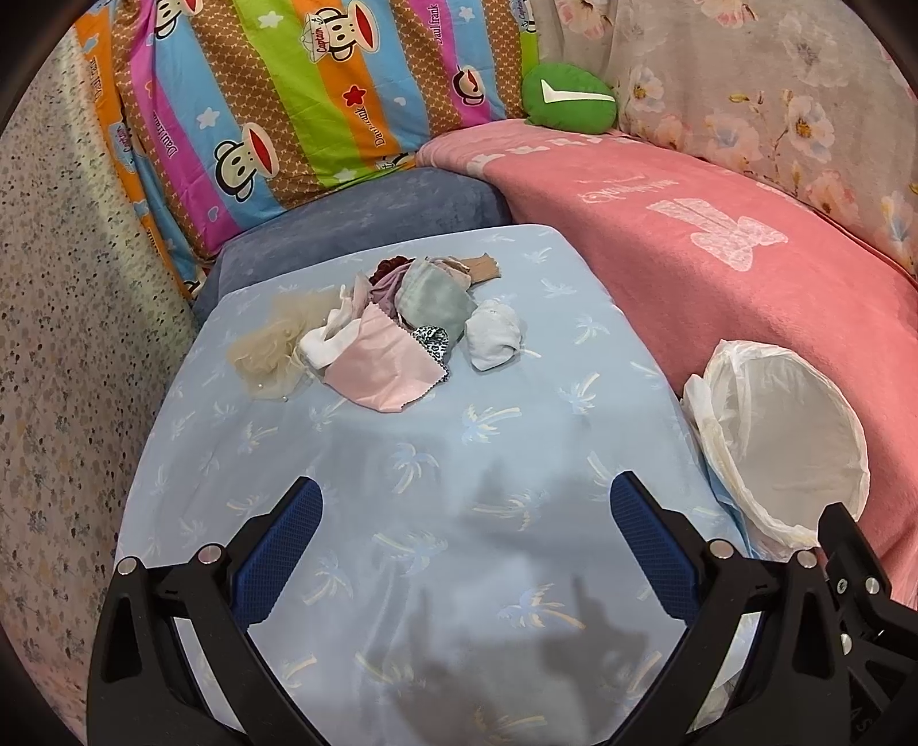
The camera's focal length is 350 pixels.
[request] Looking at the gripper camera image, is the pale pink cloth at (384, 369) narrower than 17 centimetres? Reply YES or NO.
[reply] YES
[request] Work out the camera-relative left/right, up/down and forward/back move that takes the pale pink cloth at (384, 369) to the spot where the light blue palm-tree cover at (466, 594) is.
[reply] Right 8.0 centimetres / down 16.1 centimetres / back 12.0 centimetres
